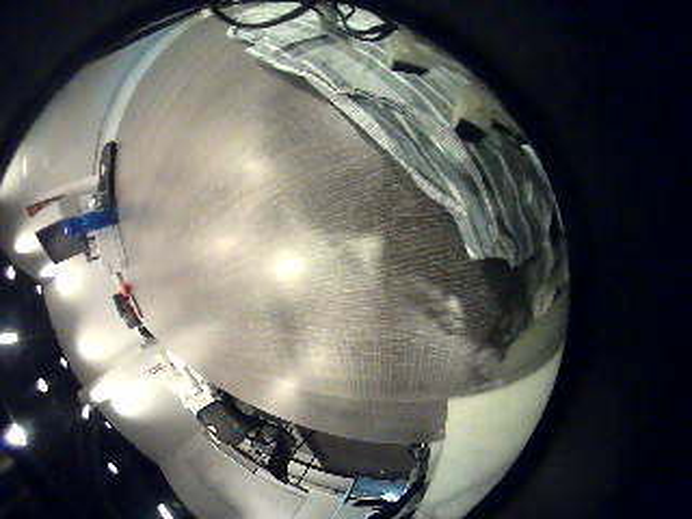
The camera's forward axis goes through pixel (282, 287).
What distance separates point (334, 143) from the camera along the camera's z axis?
0.220ft

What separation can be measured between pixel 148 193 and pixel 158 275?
157mm

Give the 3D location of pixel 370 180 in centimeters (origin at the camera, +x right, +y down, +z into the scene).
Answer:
(4.6, -5.5, 6.7)

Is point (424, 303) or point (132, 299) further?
point (132, 299)

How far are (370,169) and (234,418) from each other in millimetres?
1451

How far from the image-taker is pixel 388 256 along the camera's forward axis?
0.076 meters

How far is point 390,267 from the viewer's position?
7.8cm

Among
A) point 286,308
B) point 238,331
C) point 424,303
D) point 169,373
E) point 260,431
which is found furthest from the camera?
point 169,373

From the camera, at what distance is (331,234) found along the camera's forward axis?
0.089m

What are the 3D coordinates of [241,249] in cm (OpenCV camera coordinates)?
(-3.3, -3.2, 13.0)

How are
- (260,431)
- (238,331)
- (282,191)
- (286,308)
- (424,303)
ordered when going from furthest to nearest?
(260,431)
(238,331)
(286,308)
(282,191)
(424,303)

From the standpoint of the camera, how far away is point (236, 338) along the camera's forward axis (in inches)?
7.31

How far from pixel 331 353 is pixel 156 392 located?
4818 mm

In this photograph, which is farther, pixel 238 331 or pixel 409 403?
pixel 238 331

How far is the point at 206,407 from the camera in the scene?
3.070ft

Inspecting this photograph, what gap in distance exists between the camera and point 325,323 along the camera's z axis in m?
0.113

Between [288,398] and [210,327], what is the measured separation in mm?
142

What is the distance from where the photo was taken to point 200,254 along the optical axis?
16.4cm

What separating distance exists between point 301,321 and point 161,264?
26.9 cm

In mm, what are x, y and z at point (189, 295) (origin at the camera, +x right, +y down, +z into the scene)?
(-134, 11, 216)

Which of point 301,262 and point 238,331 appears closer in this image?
point 301,262

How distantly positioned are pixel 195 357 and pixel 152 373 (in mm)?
4346

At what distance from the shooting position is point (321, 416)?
161 mm
